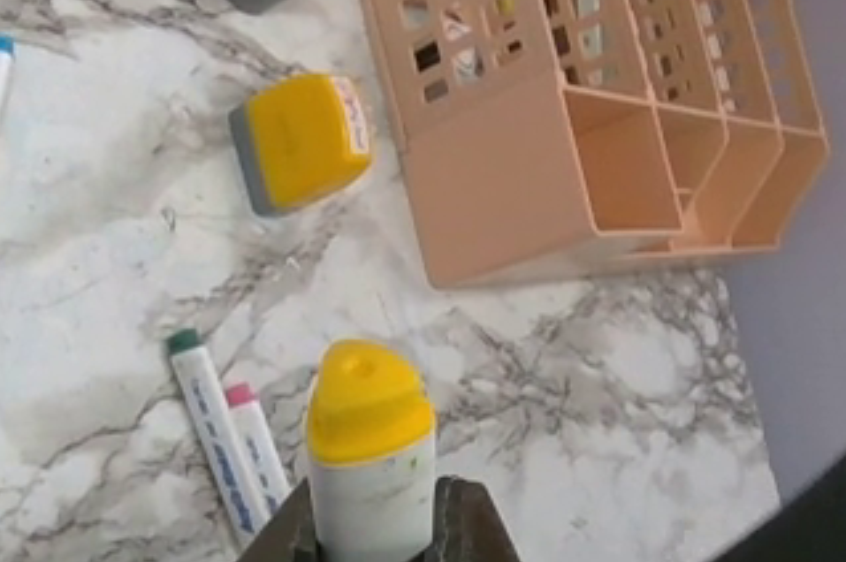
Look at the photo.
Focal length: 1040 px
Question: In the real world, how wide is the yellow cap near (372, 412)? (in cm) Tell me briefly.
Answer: Somewhere near 1.3 centimetres.

